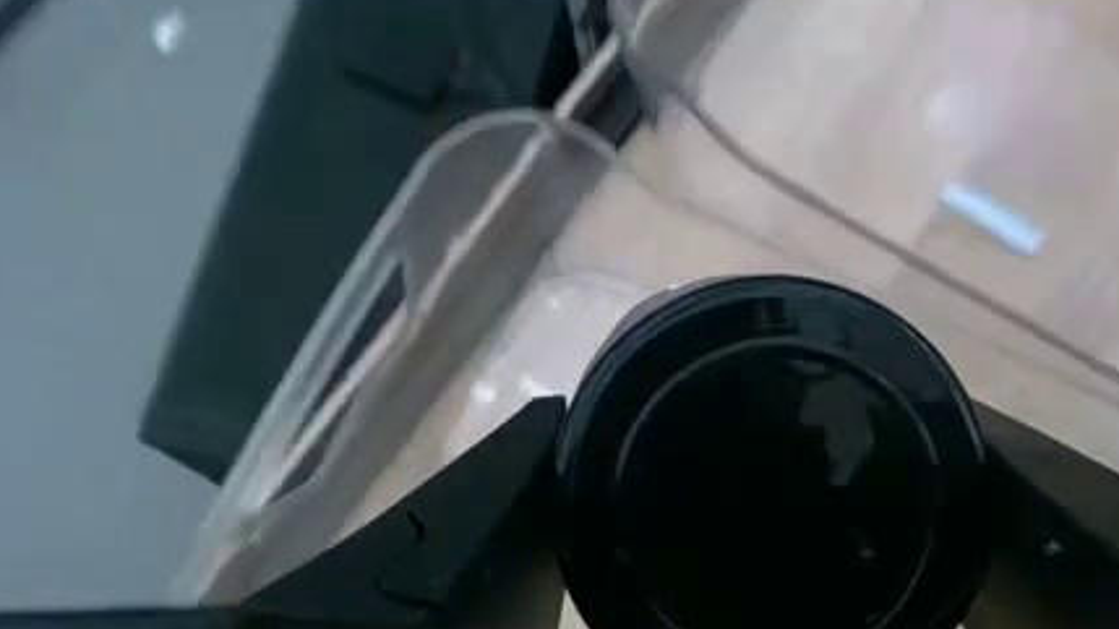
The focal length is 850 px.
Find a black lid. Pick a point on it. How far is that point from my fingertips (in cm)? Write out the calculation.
Where the fingertips would meet: pixel (742, 422), depth ≈ 11.0 cm
Black lid: pixel (768, 499), depth ≈ 8.2 cm
Ahead = object depth - fingertip depth = 8.2 - 11.0 = -2.8 cm
Right of the fingertips ≈ 0.0 cm
Down from the fingertips ≈ 0.3 cm
Distance = √(ahead² + right² + down²) = √((-2.8)² + 0.0² + 0.3²) = 2.8 cm
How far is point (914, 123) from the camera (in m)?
0.32
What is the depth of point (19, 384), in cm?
110.3
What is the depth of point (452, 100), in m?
0.67
